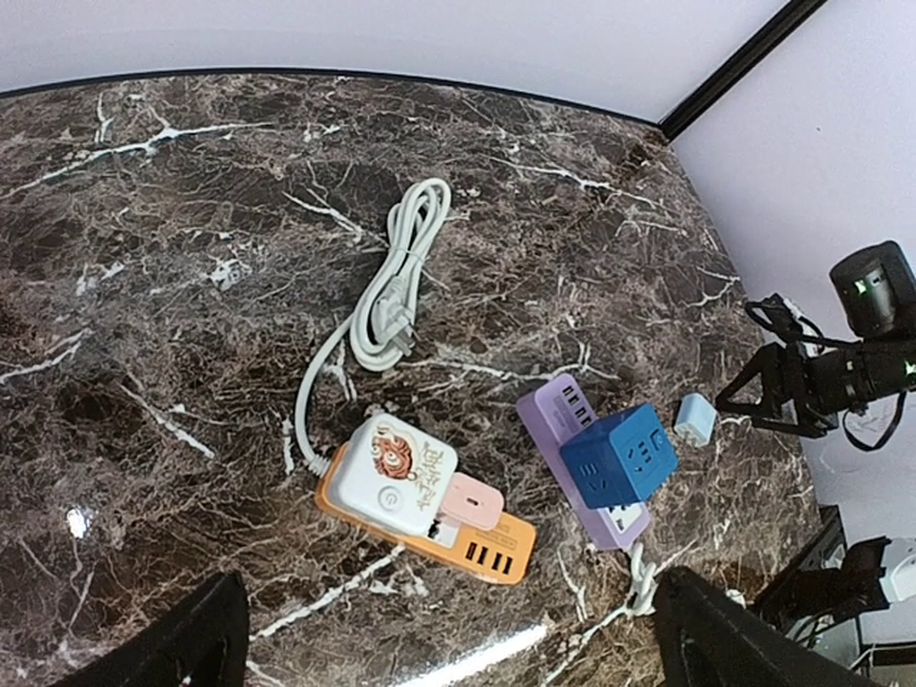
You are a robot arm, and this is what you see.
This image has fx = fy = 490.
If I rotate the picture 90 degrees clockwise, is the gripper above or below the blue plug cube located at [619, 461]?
above

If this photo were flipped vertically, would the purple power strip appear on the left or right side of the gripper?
right

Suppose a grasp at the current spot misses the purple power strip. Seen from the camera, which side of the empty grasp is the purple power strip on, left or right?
right

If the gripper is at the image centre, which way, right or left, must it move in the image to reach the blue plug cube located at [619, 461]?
right

